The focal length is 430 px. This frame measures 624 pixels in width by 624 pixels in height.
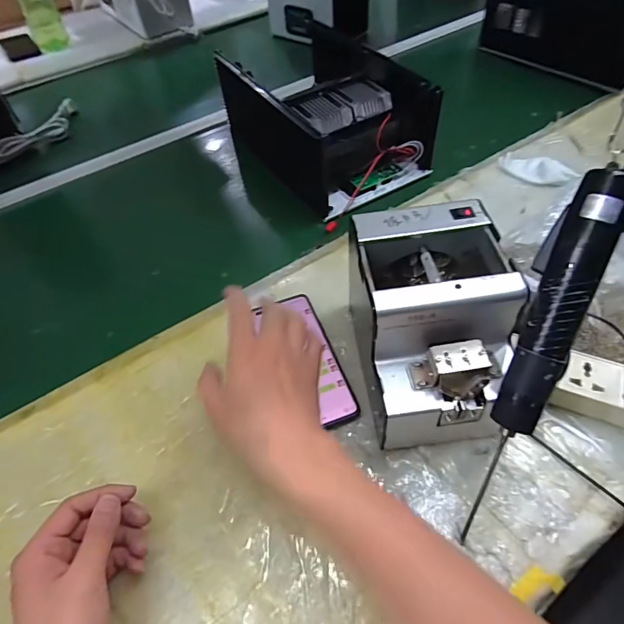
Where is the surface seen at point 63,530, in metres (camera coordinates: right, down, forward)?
(-0.187, 0.164, 0.324)

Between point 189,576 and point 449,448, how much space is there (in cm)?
25.4

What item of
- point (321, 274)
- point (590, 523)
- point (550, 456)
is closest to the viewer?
point (590, 523)

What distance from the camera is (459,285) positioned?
1.131 feet

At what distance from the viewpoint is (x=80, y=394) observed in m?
0.463

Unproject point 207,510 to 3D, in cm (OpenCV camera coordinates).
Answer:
(-9.3, 17.7, 38.3)

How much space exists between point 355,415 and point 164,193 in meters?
0.709

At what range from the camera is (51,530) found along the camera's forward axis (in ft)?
1.046

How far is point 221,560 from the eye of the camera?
0.359 metres

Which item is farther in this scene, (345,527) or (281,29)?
(281,29)

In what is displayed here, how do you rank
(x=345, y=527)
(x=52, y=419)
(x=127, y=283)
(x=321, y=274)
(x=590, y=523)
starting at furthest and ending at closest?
(x=127, y=283) > (x=321, y=274) > (x=52, y=419) > (x=590, y=523) > (x=345, y=527)

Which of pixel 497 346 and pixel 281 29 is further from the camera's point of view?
pixel 281 29

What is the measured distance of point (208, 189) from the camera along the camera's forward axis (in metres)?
0.970

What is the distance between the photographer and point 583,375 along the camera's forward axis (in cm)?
40.9

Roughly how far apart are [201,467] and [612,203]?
394 millimetres

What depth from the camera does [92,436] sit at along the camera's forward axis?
43.4cm

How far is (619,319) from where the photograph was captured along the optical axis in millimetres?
470

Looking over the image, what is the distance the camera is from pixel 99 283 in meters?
0.884

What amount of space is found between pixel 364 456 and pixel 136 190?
29.02 inches

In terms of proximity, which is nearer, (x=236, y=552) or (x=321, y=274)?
(x=236, y=552)

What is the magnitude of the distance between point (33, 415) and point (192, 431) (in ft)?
0.570

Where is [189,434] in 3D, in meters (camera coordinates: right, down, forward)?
(-0.122, 0.122, 0.427)

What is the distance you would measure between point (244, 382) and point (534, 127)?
0.665m
